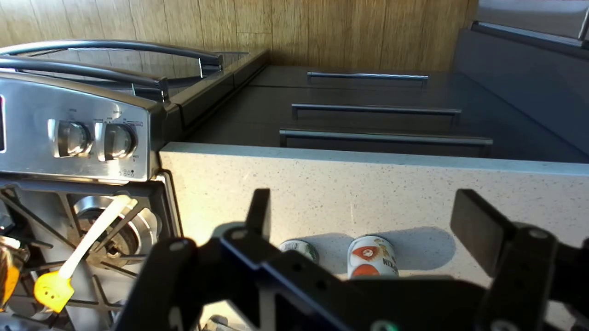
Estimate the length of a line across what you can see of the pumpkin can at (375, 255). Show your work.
Real size ~ 6.8 cm
Edges: (347, 256), (394, 255)
Size in the image = sqrt((394 - 347)**2 + (256 - 255)**2) = 47 px
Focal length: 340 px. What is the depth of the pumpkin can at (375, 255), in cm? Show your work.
Distance from the camera = focal length * real size / size in the image = 340 * 6.8 / 47 = 49.2 cm
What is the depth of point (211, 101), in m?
0.707
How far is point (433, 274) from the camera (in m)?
0.540
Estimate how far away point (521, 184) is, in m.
0.455
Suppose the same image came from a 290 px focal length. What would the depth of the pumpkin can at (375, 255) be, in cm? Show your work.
Distance from the camera = focal length * real size / size in the image = 290 * 6.8 / 47 = 42.0 cm
